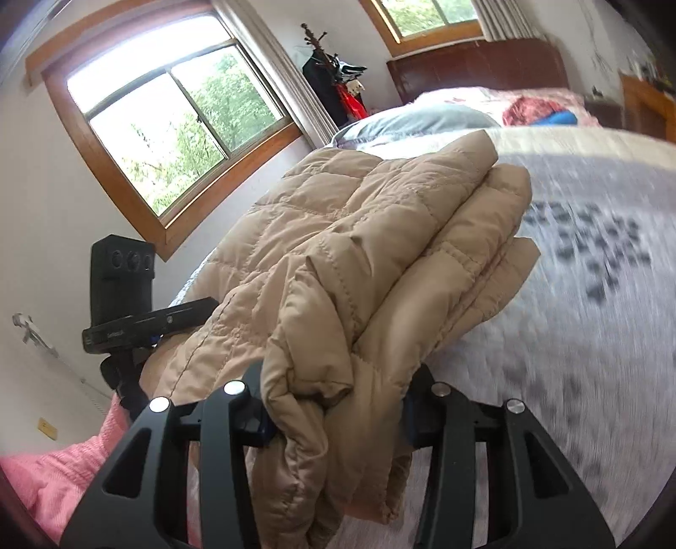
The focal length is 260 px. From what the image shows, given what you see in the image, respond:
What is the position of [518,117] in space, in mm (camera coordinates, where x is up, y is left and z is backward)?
(918, -1015, -1003)

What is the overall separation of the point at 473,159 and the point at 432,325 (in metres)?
0.081

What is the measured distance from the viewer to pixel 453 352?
0.226 meters

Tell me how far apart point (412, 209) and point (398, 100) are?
112.43 inches

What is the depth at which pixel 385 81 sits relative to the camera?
2.103m

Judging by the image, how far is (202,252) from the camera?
55.96 inches

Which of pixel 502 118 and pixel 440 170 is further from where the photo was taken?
pixel 502 118

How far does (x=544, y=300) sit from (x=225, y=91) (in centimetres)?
222.4

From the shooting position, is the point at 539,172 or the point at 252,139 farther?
the point at 252,139

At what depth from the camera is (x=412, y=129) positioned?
0.857 m

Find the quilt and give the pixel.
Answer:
(592, 317)

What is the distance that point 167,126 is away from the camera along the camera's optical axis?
1192 millimetres

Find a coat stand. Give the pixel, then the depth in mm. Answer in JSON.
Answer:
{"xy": [333, 80], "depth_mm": 1812}

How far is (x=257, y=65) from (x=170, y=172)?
45.14 inches

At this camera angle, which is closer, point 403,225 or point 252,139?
point 403,225

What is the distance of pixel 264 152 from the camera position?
1685 mm

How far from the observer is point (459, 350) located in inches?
8.85

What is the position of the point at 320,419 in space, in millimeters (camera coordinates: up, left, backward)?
(-45, 6, -74)

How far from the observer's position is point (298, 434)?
0.067 m

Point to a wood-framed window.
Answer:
[177, 123]

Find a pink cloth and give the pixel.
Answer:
(55, 464)
